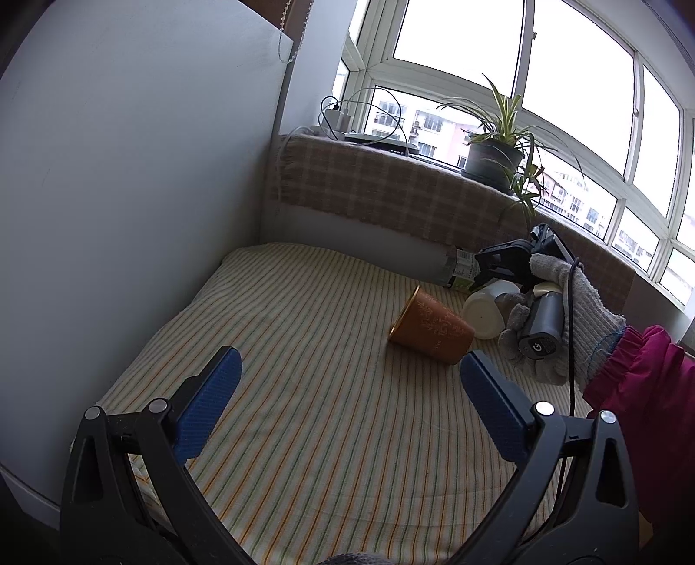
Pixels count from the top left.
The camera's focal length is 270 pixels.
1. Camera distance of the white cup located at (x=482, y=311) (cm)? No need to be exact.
33 centimetres
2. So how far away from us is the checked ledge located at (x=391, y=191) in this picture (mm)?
467 millimetres
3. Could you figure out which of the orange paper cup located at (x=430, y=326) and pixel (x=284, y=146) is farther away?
Pixel (x=284, y=146)
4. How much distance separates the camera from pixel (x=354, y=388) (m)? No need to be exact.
0.23 metres
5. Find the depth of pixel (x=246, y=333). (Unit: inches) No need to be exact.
10 inches
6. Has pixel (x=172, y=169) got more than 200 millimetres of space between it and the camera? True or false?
True
